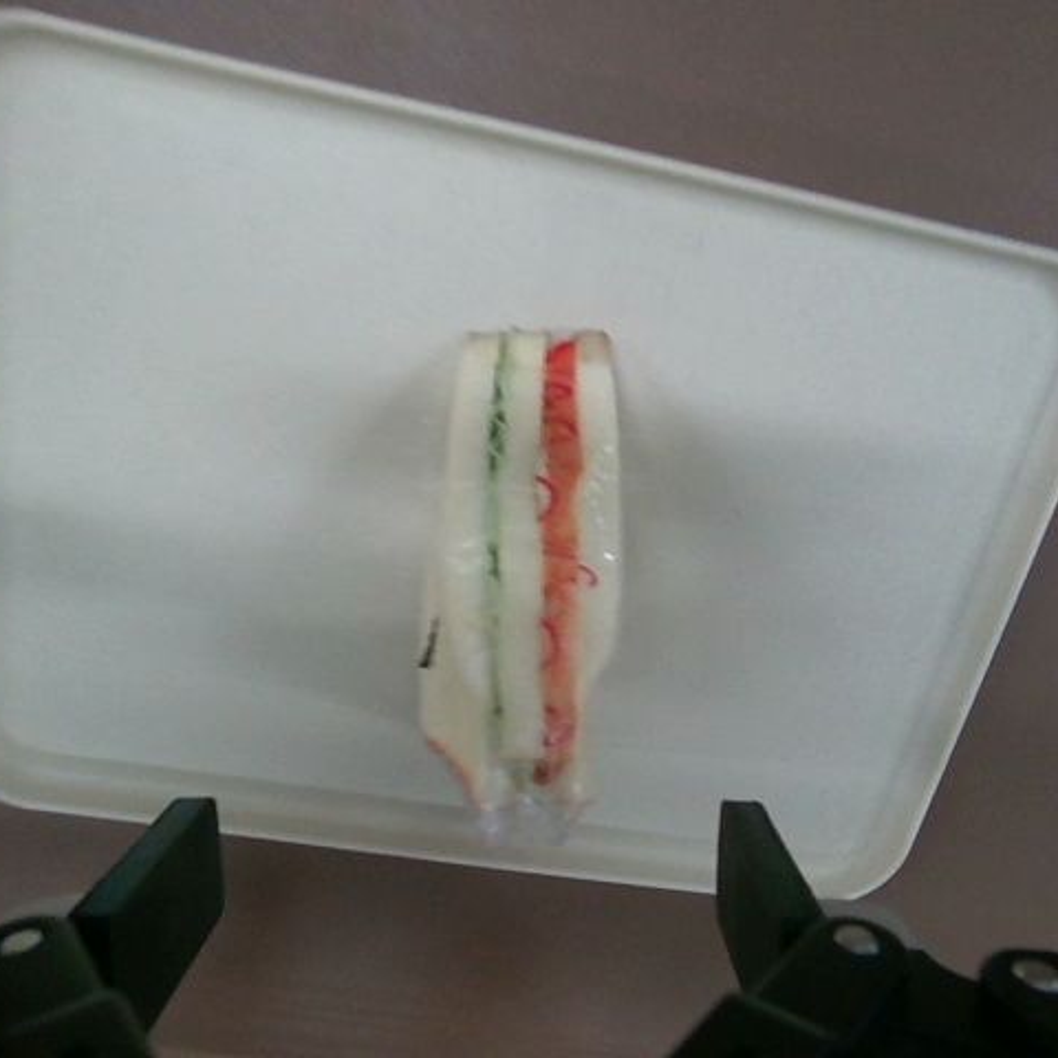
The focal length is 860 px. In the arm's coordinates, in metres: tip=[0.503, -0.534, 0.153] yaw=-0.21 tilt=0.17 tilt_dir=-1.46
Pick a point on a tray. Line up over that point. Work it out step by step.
Tray: pixel (157, 331)
Where the gripper would land: (477, 662)
Error right in the picture ≈ -0.100 m
Error up in the picture ≈ 0.080 m
Picture right, in the arm's axes = (cos(yaw), sin(yaw)) = (cos(-0.21), sin(-0.21)) = (0.978, -0.208)
Picture up, in the arm's axes = (-sin(yaw), cos(yaw)) = (0.208, 0.978)
Move = error right * picture right + error up * picture up = -0.100 * (0.978, -0.208) + 0.080 * (0.208, 0.978) = (-0.081, 0.099) m
Goal = tip + move = (0.503, -0.534) + (-0.081, 0.099) = (0.422, -0.435) m
Distance to move = sqrt((-0.081)^2 + 0.099^2) = 0.128 m
Lined up already (within 0.02 m)? 0.128 >= 0.02, so no
